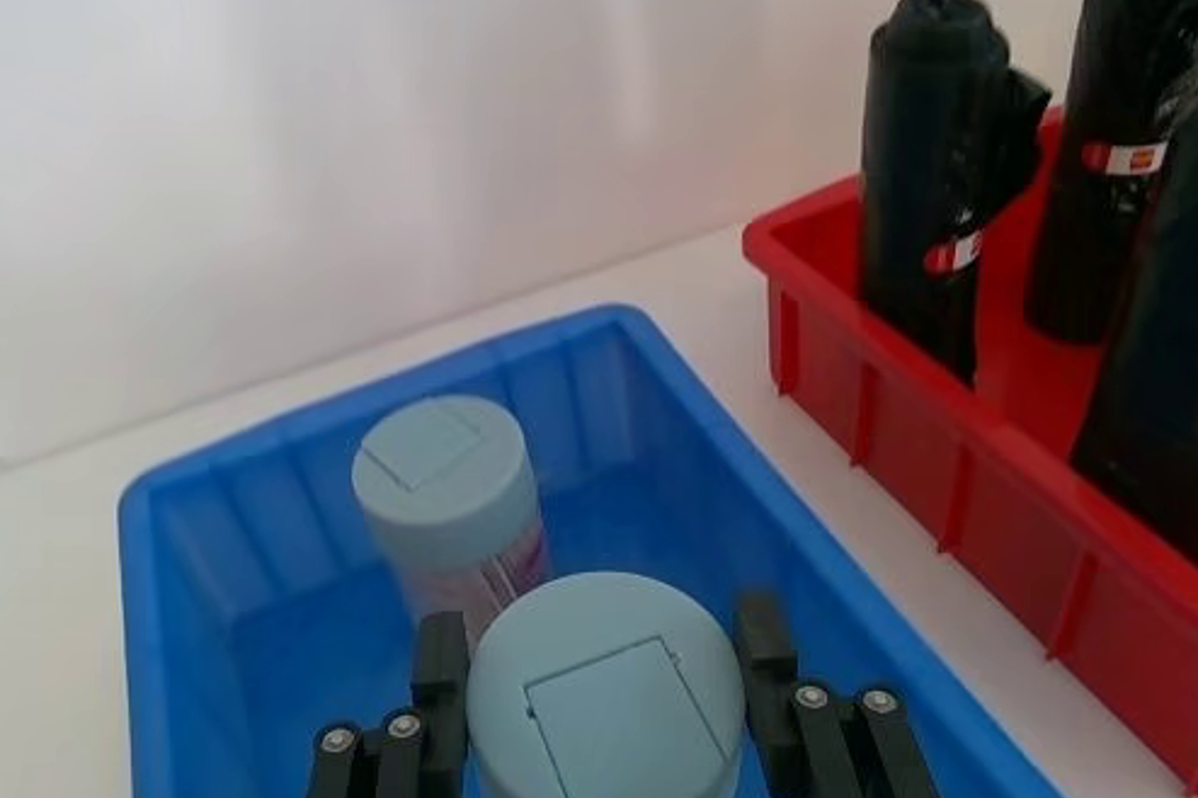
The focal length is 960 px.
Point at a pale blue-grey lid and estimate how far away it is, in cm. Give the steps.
Position in the image: (442, 471)
Edges: (366, 518), (525, 447)
Apparent span = √((525 - 366)² + (518 - 447)²) = 174 px
Real span ≈ 4.5 cm
Depth = focal length × real span / apparent span = 960 × 4.5 / 174 = 24.8 cm
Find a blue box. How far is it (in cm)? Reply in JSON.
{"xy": [270, 629], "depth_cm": 31.3}
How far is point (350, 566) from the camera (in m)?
0.33
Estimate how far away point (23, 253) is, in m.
0.35
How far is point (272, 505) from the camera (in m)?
0.30
